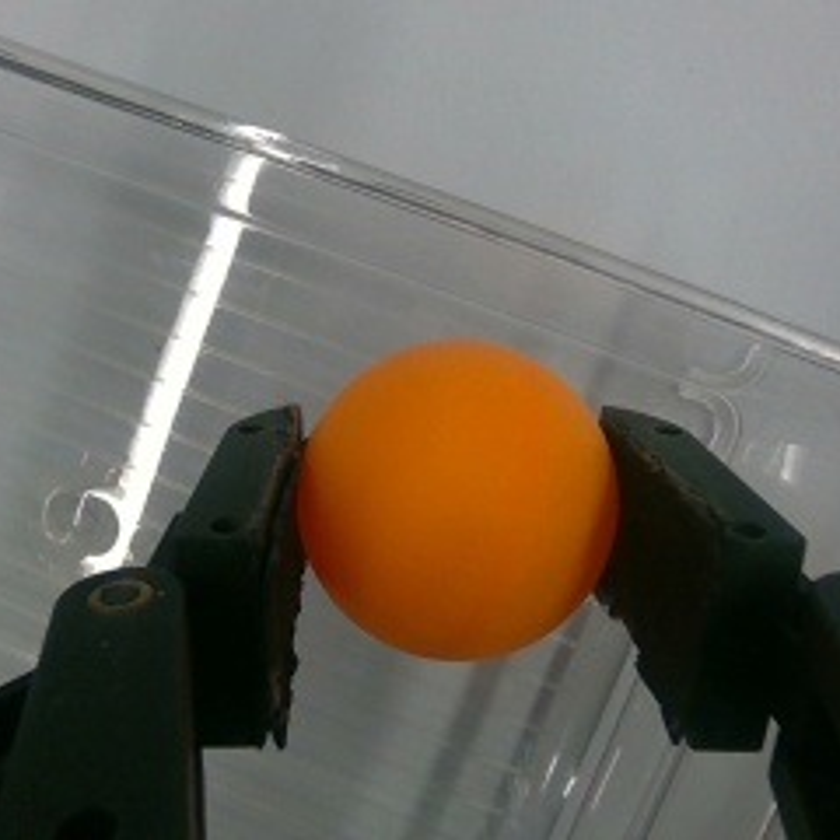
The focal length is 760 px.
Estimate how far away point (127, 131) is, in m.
0.174
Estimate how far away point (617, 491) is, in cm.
8.7
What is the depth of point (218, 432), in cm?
17.7
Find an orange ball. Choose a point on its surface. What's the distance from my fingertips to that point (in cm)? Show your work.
Where the fingertips would meet: pixel (450, 470), depth ≈ 11.4 cm
Orange ball: pixel (460, 481), depth ≈ 7.5 cm
Forward = object depth - fingertip depth = 7.5 - 11.4 = -3.9 cm
Right of the fingertips ≈ -0.2 cm
Down from the fingertips ≈ -0.2 cm
Straight-line distance = √(forward² + right² + down²) = √((-3.9)² + (-0.2)² + (-0.2)²) = 3.9 cm
